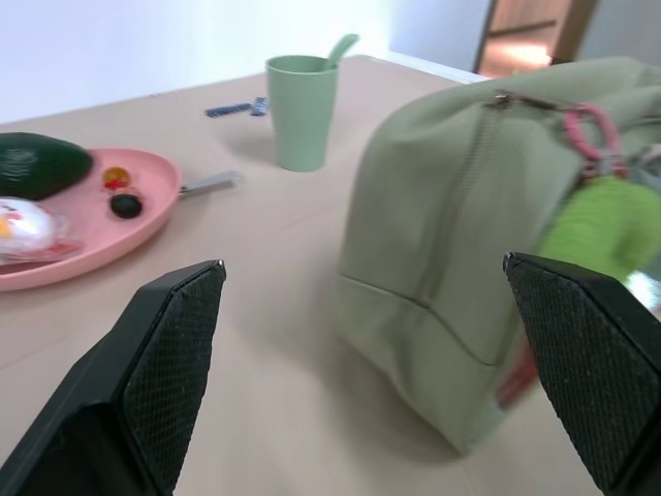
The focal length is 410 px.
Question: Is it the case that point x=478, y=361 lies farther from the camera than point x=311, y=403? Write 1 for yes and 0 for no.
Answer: 0

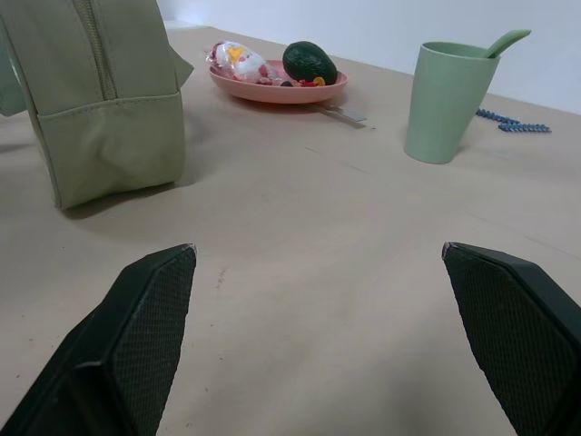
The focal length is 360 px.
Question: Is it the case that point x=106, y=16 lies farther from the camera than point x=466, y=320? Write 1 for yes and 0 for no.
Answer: 1

